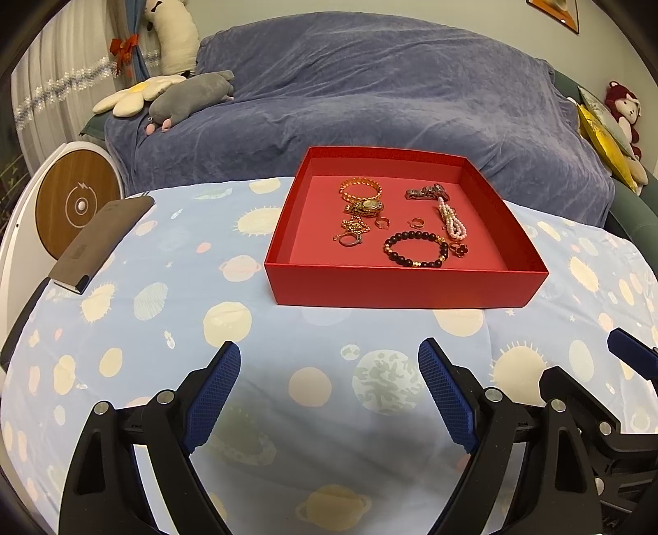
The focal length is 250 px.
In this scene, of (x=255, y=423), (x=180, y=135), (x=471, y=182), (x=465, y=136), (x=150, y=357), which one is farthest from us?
(x=180, y=135)

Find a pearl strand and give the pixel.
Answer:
[451, 219]

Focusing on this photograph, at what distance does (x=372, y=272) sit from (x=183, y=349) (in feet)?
0.55

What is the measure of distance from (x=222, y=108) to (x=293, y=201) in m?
0.90

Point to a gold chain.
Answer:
(353,231)

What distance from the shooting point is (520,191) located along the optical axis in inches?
25.54

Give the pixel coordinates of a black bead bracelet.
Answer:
(415,250)

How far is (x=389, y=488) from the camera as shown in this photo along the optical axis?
0.12 m

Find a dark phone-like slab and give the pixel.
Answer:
(102,242)

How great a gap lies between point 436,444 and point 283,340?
0.14 m

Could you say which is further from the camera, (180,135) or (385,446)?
(180,135)

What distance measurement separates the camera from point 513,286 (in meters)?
0.18

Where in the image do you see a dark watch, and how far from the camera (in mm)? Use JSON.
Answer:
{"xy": [425, 192], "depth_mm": 312}

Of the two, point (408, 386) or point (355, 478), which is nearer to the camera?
point (355, 478)

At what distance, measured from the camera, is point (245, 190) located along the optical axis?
0.35 metres

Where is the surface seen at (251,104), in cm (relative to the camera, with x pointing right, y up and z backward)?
(-31.2, 67.6, -79.9)

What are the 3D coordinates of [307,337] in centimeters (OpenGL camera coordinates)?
(-1.8, -4.7, -19.4)

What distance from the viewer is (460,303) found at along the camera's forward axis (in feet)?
0.65

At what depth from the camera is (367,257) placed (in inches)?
9.82

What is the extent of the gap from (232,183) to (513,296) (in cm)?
40.6

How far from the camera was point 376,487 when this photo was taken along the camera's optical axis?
117 mm

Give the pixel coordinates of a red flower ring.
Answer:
[459,248]

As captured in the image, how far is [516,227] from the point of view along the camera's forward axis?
0.21 metres
